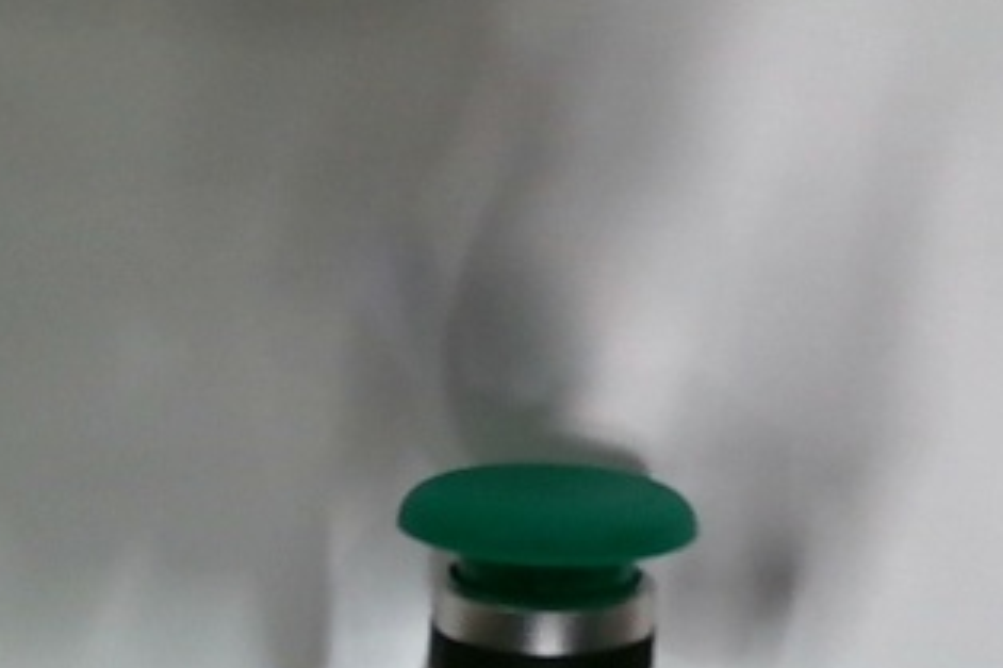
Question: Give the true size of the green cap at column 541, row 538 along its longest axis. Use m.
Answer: 0.036 m

